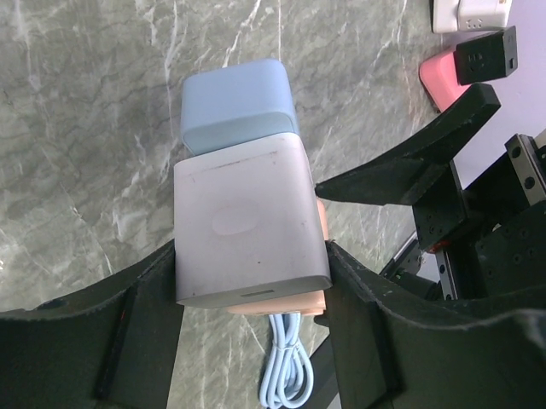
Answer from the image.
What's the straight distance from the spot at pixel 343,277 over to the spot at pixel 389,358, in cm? 4.3 centimetres.
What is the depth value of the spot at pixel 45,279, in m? 0.196 metres.
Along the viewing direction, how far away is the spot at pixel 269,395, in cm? 35.4 centimetres.
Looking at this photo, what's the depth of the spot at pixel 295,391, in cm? 37.0 centimetres.
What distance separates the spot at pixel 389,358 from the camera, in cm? 6.6 centimetres.
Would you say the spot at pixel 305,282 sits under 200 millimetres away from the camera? Yep.
